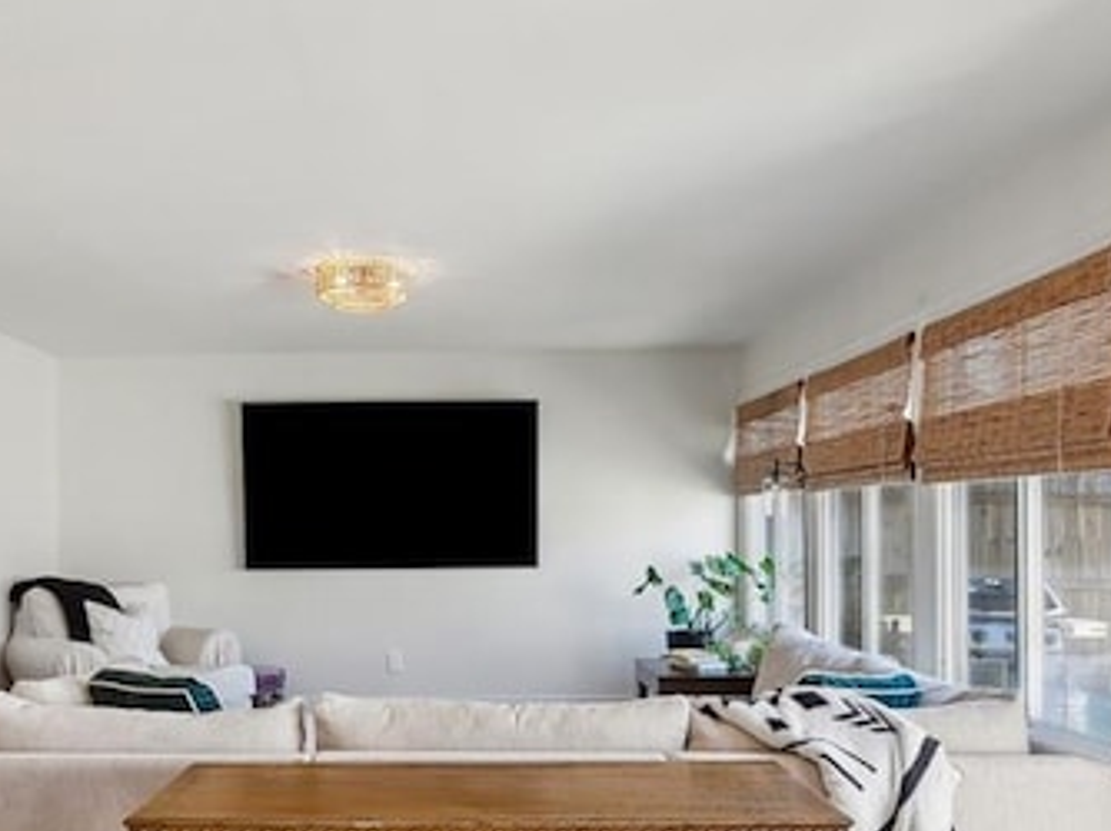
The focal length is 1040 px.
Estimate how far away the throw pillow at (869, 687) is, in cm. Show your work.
Edges: (798, 685), (921, 685)
Actual size: about 35.1 cm
Size in pixels = 921 - 798 = 123 px
Depth = focal length * actual size / size in pixels = 1040 * 35.1 / 123 = 296.8 cm
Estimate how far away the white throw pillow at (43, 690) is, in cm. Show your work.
Edges: (7, 690), (87, 695)
Actual size: about 22.1 cm
Size in pixels = sqrt((87 - 7)^2 + (695 - 690)^2) = 80 px
Depth = focal length * actual size / size in pixels = 1040 * 22.1 / 80 = 287.3 cm
